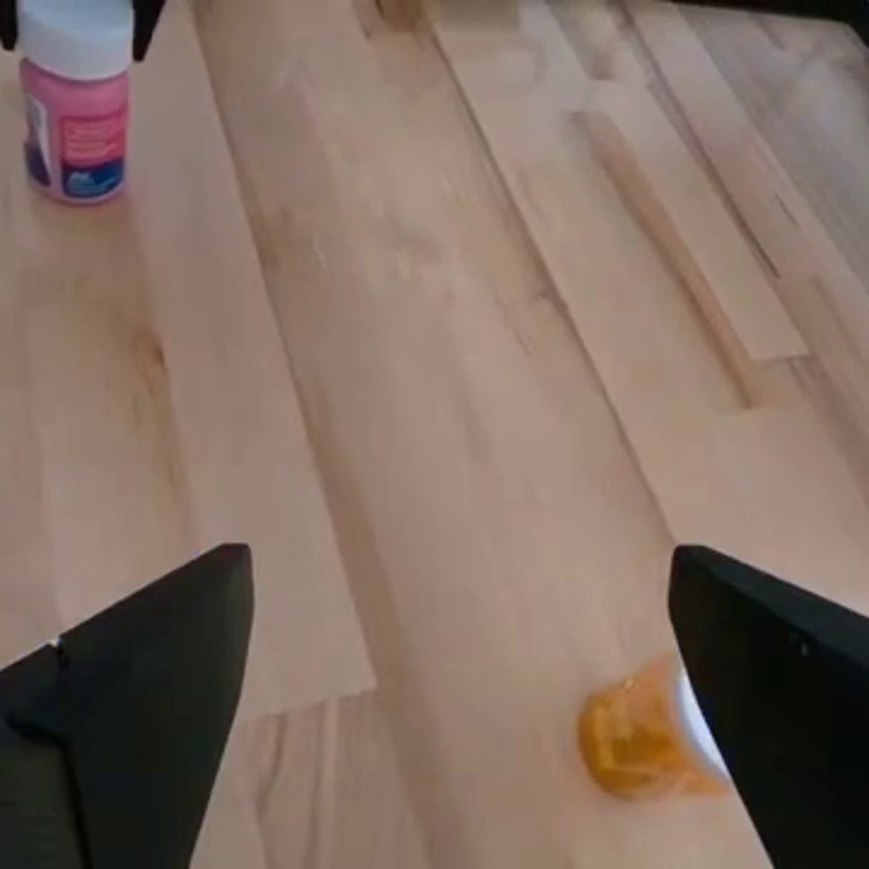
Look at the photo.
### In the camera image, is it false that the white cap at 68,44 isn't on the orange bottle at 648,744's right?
No

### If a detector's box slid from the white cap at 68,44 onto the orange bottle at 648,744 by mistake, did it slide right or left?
Right

